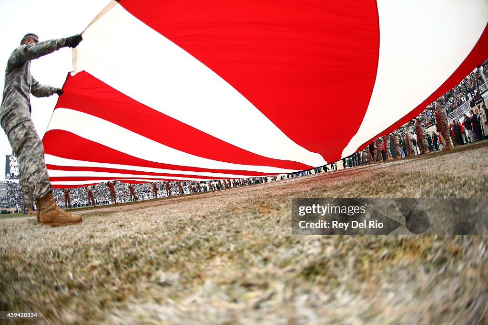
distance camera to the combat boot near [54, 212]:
170.2 cm
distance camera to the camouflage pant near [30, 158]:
164.3 cm
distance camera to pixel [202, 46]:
167.9 cm
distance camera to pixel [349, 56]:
167.8 cm
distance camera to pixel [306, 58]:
168.1 cm
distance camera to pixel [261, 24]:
151.6 cm
